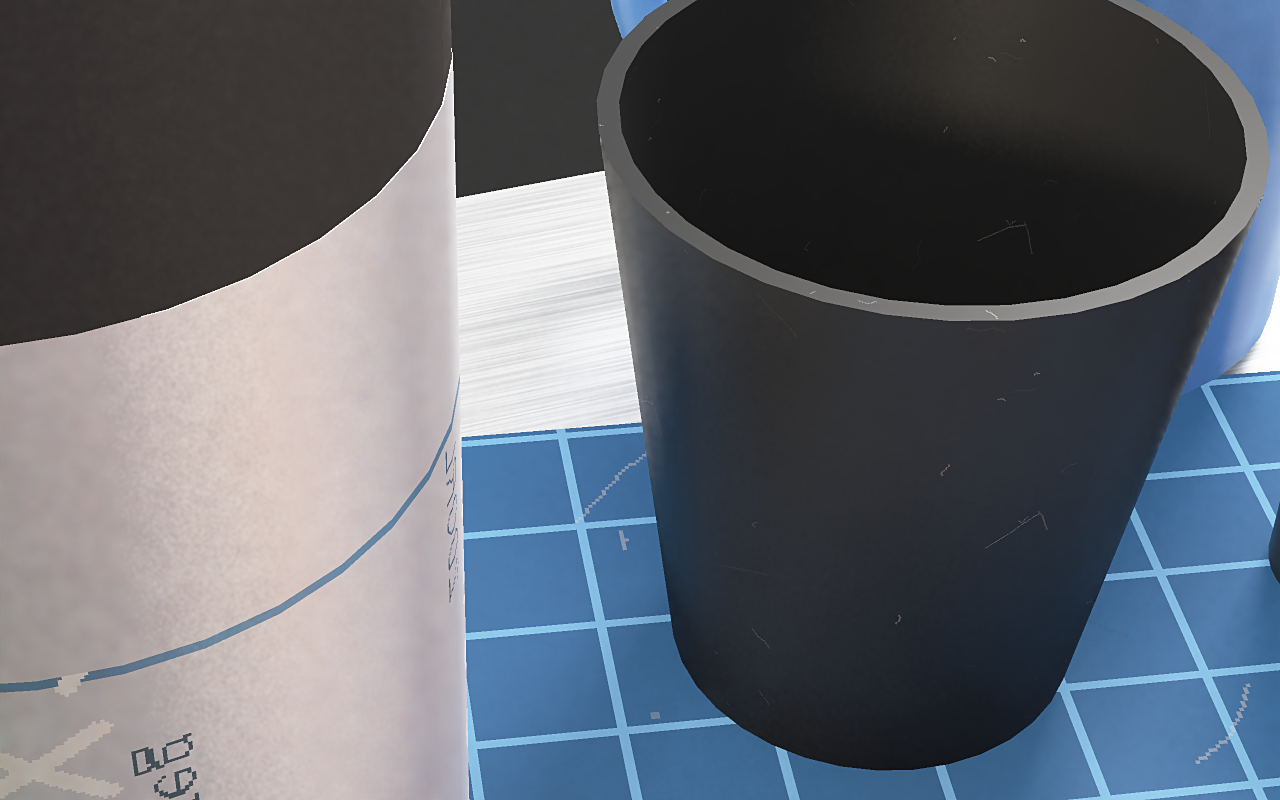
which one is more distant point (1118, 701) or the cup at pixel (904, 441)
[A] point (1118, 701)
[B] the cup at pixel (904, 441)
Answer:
[A] point (1118, 701)
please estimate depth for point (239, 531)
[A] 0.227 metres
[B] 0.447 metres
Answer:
[A] 0.227 metres
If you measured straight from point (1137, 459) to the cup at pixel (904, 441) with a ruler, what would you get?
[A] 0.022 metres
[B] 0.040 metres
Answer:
[B] 0.040 metres
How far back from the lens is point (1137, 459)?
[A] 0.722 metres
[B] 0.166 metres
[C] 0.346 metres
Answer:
[C] 0.346 metres
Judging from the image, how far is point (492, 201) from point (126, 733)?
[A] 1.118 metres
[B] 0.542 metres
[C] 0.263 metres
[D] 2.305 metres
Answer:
[C] 0.263 metres
